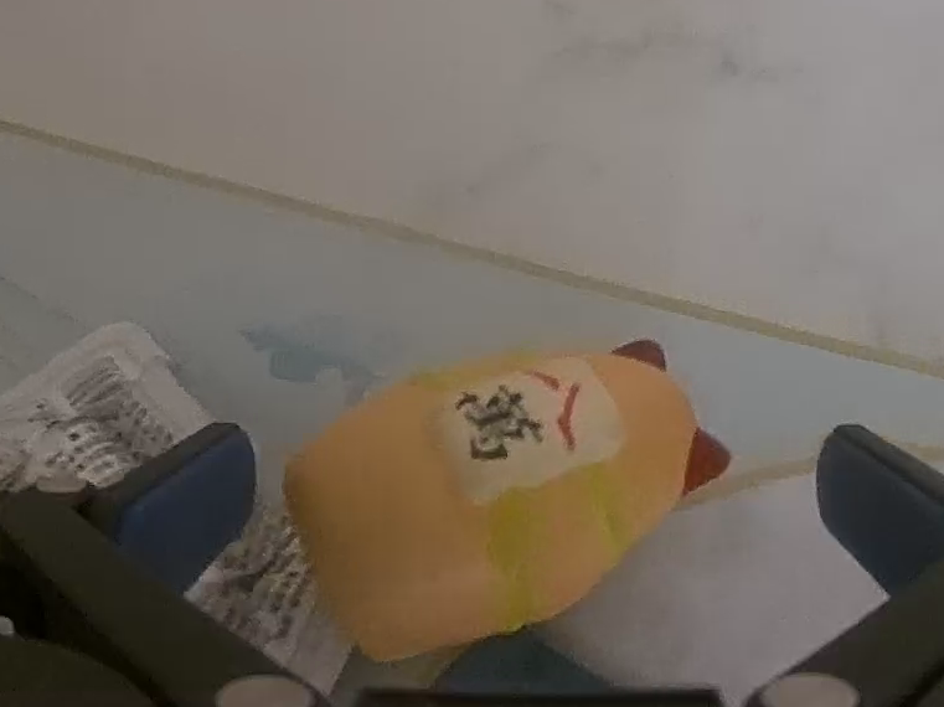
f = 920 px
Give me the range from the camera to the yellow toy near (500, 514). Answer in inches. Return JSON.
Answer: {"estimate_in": 5.4}
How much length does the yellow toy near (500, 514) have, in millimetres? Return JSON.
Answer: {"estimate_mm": 72}
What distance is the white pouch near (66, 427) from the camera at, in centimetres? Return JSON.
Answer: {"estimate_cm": 17.4}
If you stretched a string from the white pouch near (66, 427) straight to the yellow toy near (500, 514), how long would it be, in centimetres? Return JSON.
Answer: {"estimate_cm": 10.2}
